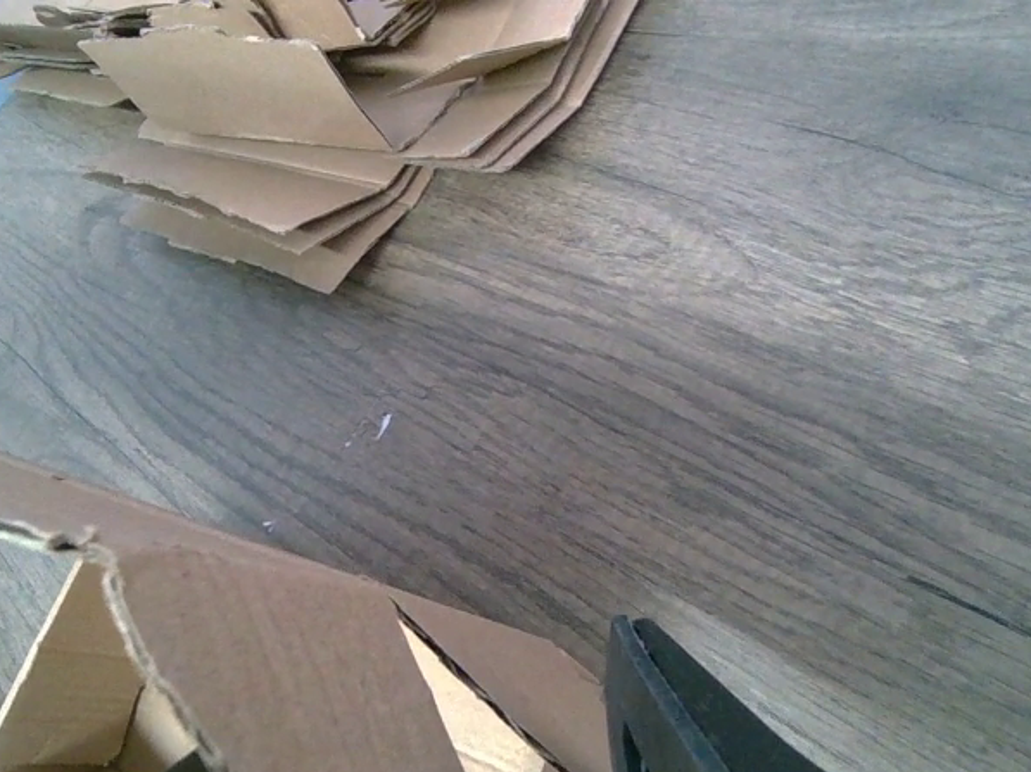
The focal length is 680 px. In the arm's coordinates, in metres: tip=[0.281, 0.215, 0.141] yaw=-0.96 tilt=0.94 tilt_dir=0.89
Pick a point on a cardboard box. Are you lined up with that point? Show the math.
Cardboard box: at (240, 660)
Spot straight below the gripper: (642, 704)
Offset right in the picture ≈ -0.006 m
Offset up in the picture ≈ -0.004 m
Picture right, in the arm's axes = (cos(yaw), sin(yaw)) = (cos(-0.96), sin(-0.96)) = (0.574, -0.819)
Picture up, in the arm's axes = (-sin(yaw), cos(yaw)) = (0.819, 0.574)
Move = offset right · picture right + offset up · picture up = -0.006 · (0.574, -0.819) + (-0.004) · (0.819, 0.574) = (-0.007, 0.003) m
Target = tip + move = (0.281, 0.215) + (-0.007, 0.003) = (0.274, 0.218) m
Length of the move = √((-0.007)² + 0.003²) = 0.008 m
Lined up (within 0.02 m)? 0.008 < 0.02, so yes
